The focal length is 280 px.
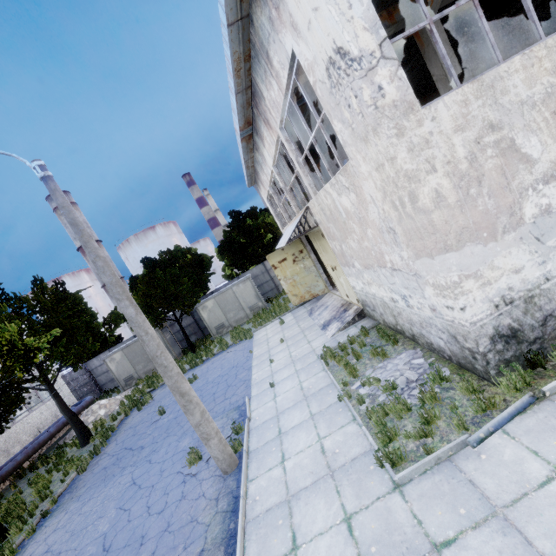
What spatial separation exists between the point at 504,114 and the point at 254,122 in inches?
382

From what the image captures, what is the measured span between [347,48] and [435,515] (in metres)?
7.52

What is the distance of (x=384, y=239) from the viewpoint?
6633mm

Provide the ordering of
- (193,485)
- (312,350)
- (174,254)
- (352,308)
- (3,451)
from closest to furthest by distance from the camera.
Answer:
(193,485) → (312,350) → (352,308) → (3,451) → (174,254)

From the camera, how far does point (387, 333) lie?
970 centimetres

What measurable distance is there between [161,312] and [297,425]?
62.0 ft

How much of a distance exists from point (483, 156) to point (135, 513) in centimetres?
1200

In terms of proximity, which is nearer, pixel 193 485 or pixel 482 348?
pixel 482 348

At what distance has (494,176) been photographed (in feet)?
16.8

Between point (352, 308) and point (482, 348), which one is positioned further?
point (352, 308)

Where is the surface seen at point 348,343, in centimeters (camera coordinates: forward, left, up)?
(1051, -268, -248)

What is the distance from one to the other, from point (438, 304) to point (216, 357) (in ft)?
51.0

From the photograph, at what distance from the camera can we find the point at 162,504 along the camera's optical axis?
751 centimetres

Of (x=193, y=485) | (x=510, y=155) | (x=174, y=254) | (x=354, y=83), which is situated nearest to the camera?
(x=354, y=83)

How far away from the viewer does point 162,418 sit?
44.0ft

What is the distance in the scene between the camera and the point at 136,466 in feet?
33.6

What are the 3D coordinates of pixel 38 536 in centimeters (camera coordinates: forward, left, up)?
(930, 801, -865)

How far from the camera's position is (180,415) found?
12586 mm

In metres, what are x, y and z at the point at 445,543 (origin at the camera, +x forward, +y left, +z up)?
(3.71, -2.23, -3.54)

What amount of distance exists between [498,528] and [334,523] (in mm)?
2382

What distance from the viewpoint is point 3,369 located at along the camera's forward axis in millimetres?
12523

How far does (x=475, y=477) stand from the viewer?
13.9 ft

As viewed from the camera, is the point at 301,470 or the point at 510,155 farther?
the point at 301,470
